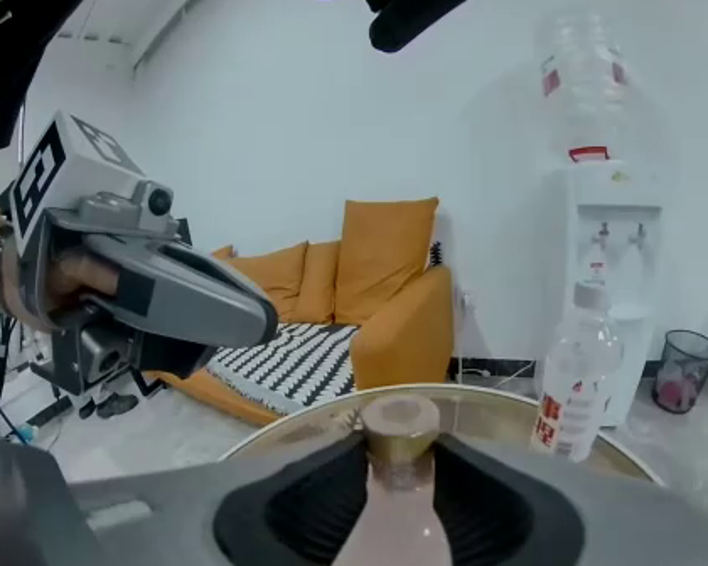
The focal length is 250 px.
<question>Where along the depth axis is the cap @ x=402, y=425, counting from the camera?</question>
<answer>9.2 cm</answer>
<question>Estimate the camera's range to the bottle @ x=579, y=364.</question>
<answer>14.9 cm</answer>
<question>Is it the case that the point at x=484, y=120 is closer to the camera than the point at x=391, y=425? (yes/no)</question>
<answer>no</answer>
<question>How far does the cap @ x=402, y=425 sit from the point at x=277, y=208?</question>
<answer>146.5 cm</answer>
